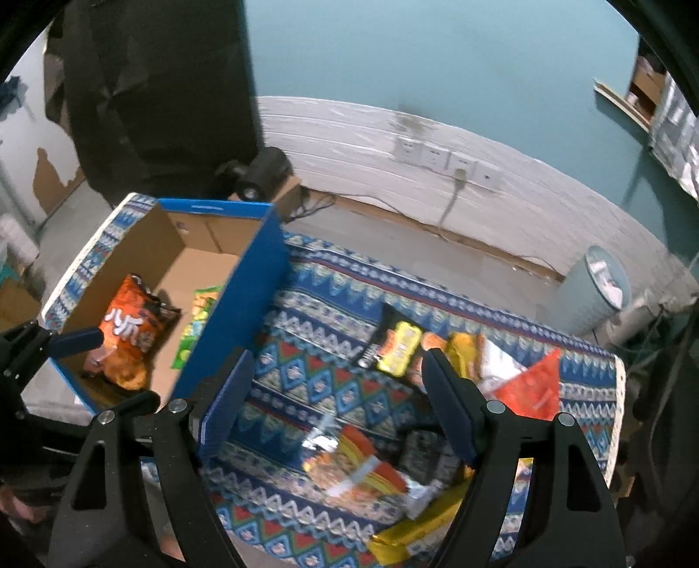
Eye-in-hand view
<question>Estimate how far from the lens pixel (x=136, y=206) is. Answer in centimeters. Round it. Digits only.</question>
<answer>48</answer>
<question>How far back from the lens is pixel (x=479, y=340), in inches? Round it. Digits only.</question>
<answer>11</answer>
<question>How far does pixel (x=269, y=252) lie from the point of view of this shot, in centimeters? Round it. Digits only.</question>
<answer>32</answer>
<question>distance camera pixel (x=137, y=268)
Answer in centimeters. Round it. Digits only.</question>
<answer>33</answer>
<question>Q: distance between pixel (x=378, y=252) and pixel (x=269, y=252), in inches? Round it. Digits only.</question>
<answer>24</answer>
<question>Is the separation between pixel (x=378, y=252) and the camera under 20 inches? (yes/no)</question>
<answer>No.</answer>
